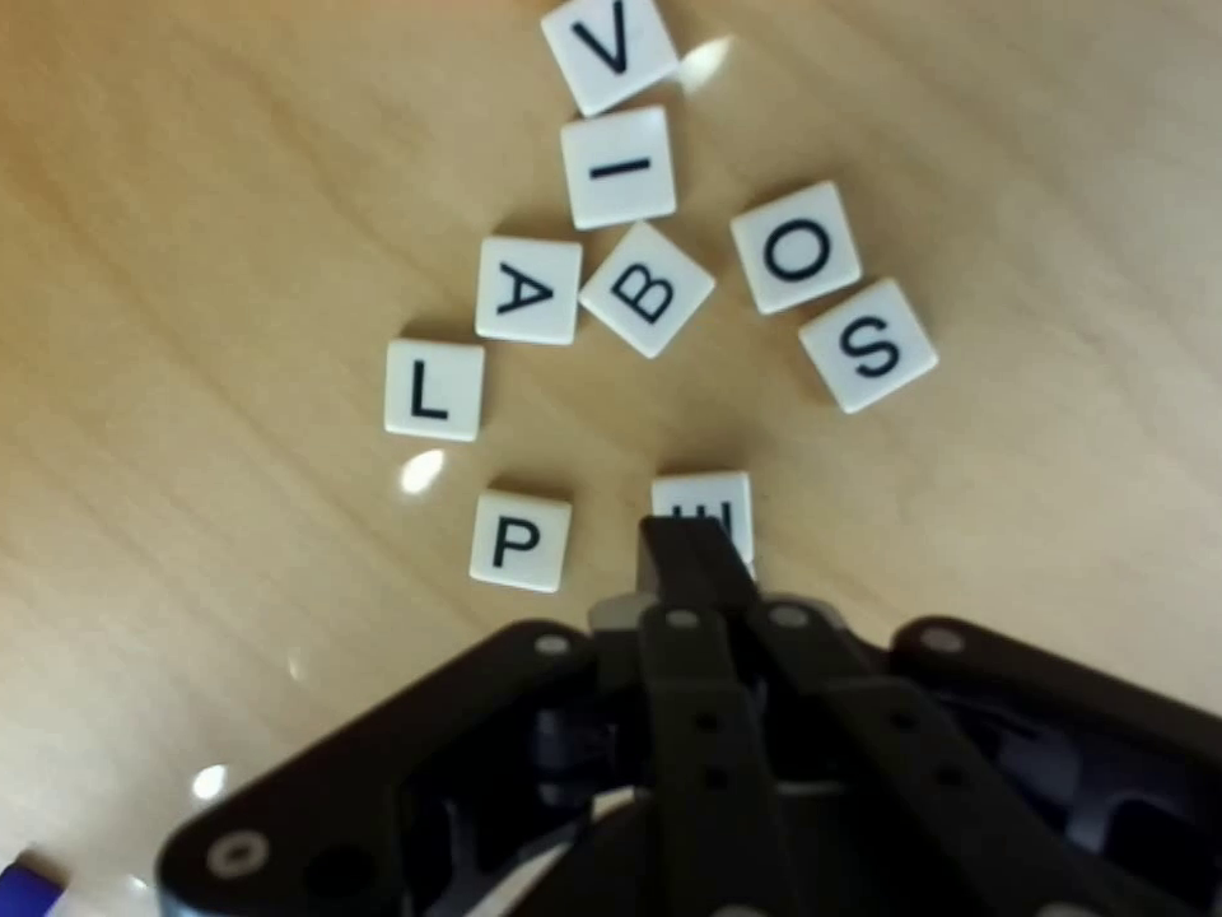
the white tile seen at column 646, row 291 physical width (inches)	0.7
